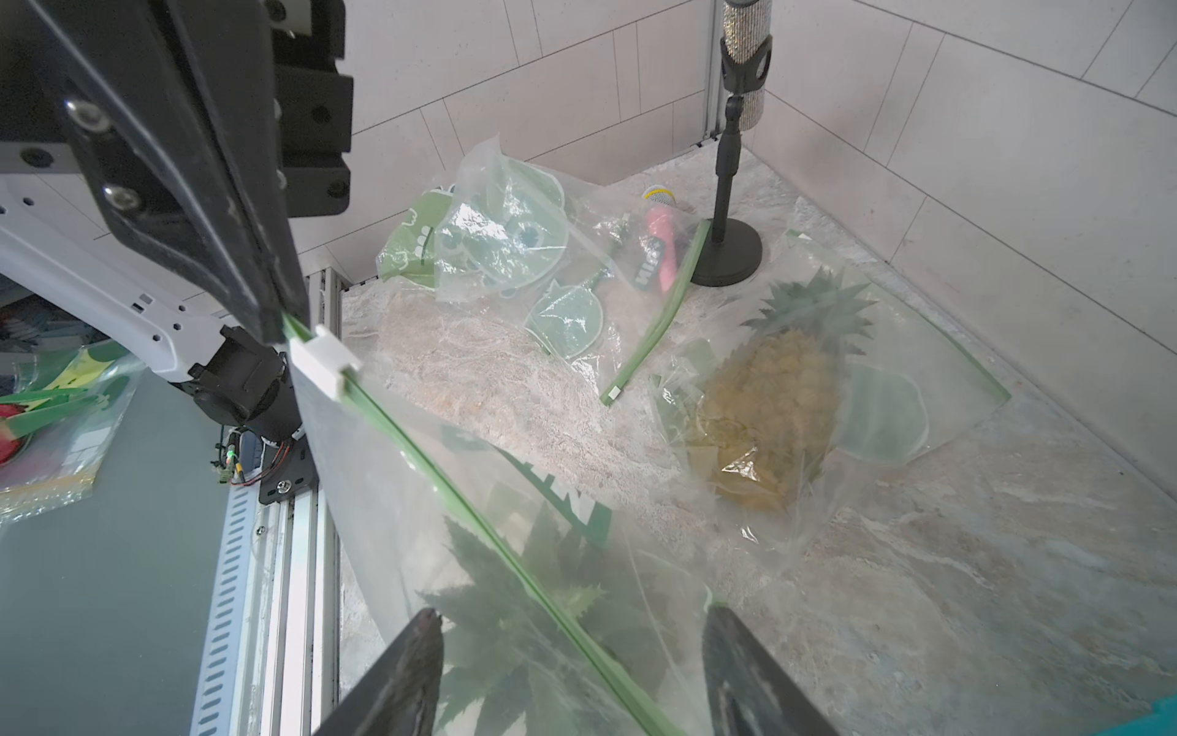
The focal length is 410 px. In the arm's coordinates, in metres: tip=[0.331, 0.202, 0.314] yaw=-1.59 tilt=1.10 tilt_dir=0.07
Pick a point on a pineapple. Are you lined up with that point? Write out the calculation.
Pineapple: at (766, 417)
Where the gripper would land if lowered vertically: (629, 688)
Gap right in the picture ≈ 0.122 m
Gap up in the picture ≈ 0.158 m
Picture right, in the arm's axes = (cos(yaw), sin(yaw)) = (cos(-1.59), sin(-1.59)) = (-0.019, -1.000)
Picture up, in the arm's axes = (-sin(yaw), cos(yaw)) = (1.000, -0.019)
Move = gap right × picture right + gap up × picture up = 0.122 × (-0.019, -1.000) + 0.158 × (1.000, -0.019) = (0.156, -0.125) m
Target = tip + move = (0.331, 0.202) + (0.156, -0.125) = (0.487, 0.077) m
Distance to move = √(0.156² + (-0.125)²) = 0.200 m
Lined up (within 0.02 m)? 0.200 ≥ 0.02, so no
